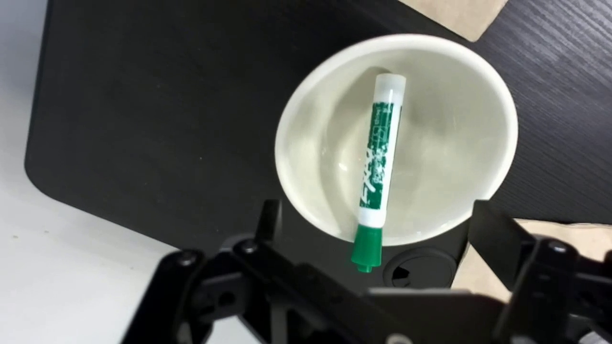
**Question:** Need depth of the surface at [32, 224] from the camera.
**Answer:** 0.381m, roughly.

**Question:** depth of the surface at [559, 197]
**Answer:** Close to 0.283m.

**Question:** Tell me how far into the scene the surface at [586, 186] sits, measured from the camera.
**Answer:** 0.277m.

